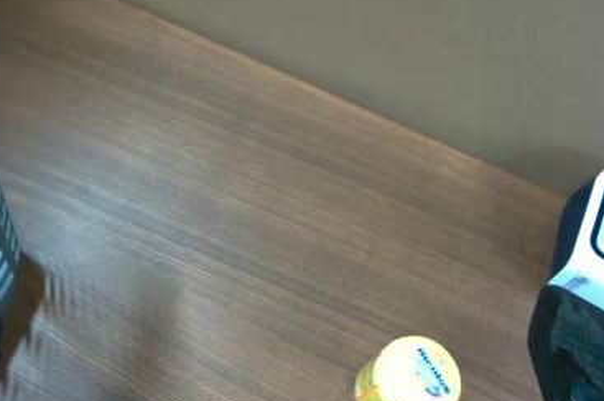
- the can L-R distance from jaws: Right: 4 in
- fingertips to the can along approach axis: 7 in
- gripper-frame vertical shift to the can: Down: 10 in
